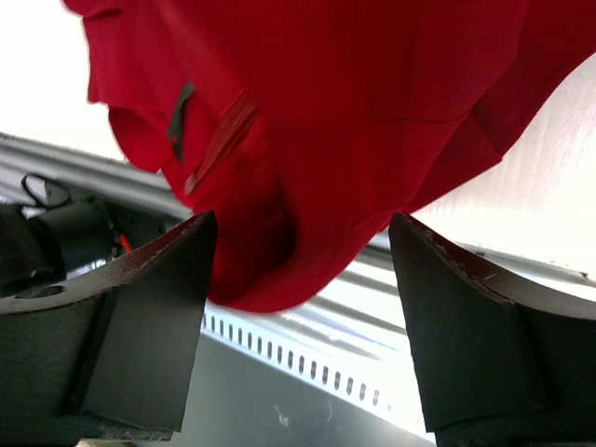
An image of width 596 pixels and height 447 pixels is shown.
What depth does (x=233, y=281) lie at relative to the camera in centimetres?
14.7

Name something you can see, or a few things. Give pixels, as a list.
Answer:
- skirt (326, 103)

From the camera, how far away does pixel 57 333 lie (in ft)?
0.201

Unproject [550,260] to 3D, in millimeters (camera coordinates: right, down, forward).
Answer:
(150, 36, 205)

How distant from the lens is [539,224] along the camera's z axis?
204mm

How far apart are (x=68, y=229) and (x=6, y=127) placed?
0.240m

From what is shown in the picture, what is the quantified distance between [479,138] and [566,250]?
0.282ft

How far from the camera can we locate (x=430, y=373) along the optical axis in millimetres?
107

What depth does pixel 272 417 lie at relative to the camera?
1.123 ft

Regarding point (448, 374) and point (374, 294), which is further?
point (374, 294)

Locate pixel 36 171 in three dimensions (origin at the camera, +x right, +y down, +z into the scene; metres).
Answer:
(-0.332, -0.034, 0.448)

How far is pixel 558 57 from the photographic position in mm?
168

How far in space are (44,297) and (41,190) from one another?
45.8cm

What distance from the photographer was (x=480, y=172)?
20.2cm

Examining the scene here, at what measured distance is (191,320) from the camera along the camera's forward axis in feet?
0.392

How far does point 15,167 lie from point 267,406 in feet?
1.463

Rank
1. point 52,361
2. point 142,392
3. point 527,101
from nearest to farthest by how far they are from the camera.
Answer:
1. point 52,361
2. point 142,392
3. point 527,101

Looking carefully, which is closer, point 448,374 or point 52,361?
point 52,361
